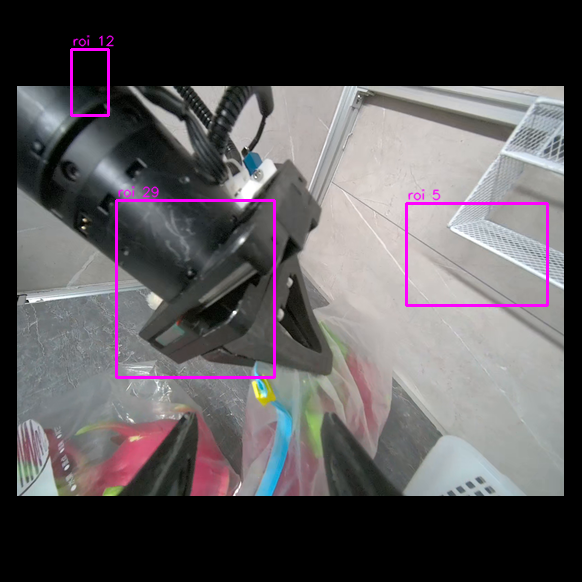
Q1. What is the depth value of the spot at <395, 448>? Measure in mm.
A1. 392 millimetres from the camera.

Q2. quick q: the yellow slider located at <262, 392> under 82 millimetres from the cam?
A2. no

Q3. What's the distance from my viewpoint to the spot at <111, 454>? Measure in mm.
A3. Somewhere near 171 millimetres.

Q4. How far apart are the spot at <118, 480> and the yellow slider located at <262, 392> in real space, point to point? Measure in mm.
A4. roughly 155 millimetres

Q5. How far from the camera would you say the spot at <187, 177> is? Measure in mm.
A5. 77 millimetres from the camera.

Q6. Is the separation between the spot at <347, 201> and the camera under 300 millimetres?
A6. no

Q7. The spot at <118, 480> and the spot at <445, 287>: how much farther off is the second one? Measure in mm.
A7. The spot at <445, 287> sits 287 millimetres further back.

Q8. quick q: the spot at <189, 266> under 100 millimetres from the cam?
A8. yes

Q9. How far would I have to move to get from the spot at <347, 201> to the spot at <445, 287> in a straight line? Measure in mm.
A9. About 281 millimetres.

